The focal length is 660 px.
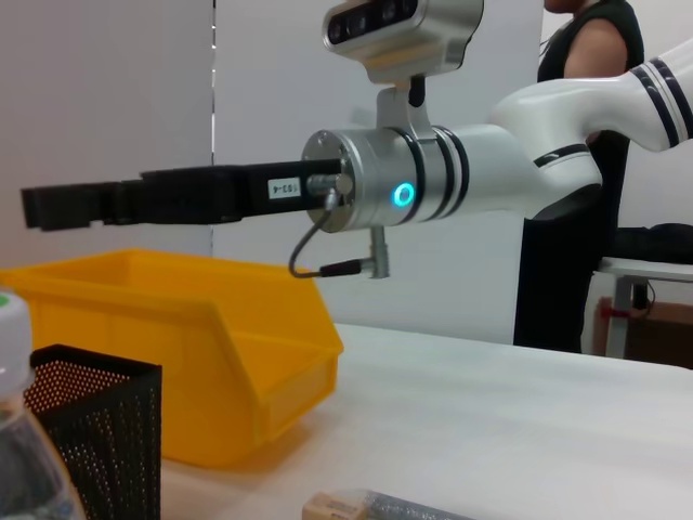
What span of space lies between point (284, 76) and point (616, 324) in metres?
1.693

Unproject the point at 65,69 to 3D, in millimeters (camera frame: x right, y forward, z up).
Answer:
(-252, 613, 178)

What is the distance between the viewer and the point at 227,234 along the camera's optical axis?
0.895 m

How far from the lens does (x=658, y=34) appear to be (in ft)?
7.679

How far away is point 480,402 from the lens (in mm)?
601

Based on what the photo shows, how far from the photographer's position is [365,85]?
81.8 centimetres

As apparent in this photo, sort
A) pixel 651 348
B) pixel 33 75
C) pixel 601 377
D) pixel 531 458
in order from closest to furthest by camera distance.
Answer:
pixel 531 458 < pixel 33 75 < pixel 601 377 < pixel 651 348

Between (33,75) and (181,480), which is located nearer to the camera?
(181,480)

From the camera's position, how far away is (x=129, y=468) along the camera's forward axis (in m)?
0.307

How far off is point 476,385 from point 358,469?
22.2cm

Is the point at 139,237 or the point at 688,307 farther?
the point at 688,307

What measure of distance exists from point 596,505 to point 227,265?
0.330 m

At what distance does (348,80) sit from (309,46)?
67 millimetres

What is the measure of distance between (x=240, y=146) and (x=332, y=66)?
0.523ft

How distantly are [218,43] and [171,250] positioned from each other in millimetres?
278

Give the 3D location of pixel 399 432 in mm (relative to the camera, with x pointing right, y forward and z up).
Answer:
(48, 528, -135)

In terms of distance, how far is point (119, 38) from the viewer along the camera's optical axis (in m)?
0.684

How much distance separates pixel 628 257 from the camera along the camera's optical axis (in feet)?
6.574

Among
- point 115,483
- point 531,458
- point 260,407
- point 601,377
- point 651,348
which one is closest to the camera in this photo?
point 115,483

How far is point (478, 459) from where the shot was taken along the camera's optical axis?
487mm

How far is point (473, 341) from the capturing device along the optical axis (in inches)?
31.60

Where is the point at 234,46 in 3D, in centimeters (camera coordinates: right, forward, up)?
(-13.5, 85.5, 28.0)

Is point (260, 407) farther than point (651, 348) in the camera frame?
No
